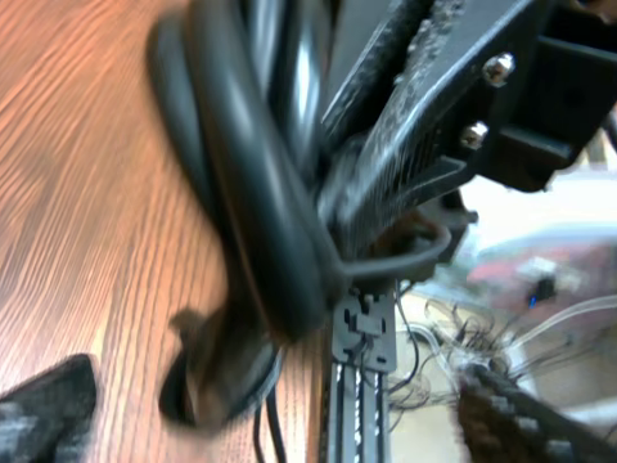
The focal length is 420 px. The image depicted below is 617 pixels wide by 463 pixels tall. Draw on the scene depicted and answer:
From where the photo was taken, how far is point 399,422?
131.6 centimetres

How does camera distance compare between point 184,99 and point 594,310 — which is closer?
point 184,99

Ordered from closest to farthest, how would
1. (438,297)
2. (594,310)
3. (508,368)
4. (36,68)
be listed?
(36,68)
(594,310)
(508,368)
(438,297)

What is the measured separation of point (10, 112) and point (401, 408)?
1302mm

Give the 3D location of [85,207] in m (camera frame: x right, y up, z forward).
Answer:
(-0.210, 0.022, 0.379)

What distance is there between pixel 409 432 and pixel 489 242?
1.176 meters

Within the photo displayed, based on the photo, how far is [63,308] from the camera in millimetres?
329

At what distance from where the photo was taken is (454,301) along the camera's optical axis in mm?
1635

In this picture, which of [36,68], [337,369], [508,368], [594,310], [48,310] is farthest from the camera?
[508,368]

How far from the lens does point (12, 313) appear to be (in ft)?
1.021

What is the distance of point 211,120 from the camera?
6.7cm

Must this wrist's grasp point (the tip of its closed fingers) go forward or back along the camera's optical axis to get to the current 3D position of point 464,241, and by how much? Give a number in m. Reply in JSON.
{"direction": "forward", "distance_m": 0.232}

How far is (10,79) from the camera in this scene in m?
0.414

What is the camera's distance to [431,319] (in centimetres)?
157.4

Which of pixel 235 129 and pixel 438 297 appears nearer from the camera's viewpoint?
pixel 235 129

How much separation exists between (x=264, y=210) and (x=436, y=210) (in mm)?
272

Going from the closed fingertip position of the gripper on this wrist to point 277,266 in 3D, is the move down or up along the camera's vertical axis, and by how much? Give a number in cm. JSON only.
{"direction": "up", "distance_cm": 2.8}

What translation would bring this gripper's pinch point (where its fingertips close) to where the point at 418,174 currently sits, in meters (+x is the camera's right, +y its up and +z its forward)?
(0.035, 0.049, 0.016)

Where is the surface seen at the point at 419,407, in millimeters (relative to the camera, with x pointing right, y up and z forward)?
(357, -568, 1371)

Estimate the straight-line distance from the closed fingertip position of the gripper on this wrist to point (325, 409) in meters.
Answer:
0.301

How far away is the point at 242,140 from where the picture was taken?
66mm

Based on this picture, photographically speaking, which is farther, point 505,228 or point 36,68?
point 36,68

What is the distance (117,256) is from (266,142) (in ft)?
1.134

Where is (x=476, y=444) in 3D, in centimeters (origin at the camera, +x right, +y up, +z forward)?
(3.5, -4.4, 8.9)

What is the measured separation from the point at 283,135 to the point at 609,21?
9.3 centimetres

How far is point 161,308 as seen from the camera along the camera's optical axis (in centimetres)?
36.3

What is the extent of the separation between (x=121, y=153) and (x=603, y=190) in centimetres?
43.2
